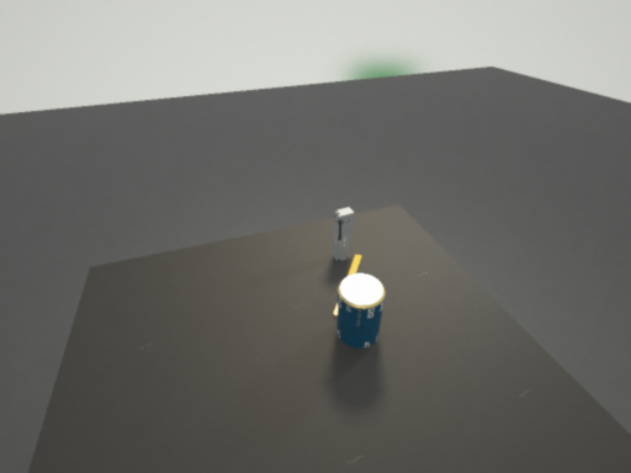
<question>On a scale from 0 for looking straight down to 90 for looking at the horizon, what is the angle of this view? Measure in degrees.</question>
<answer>roughly 53°</answer>
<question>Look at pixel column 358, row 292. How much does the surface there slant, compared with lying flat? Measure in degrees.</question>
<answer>roughly 0°</answer>
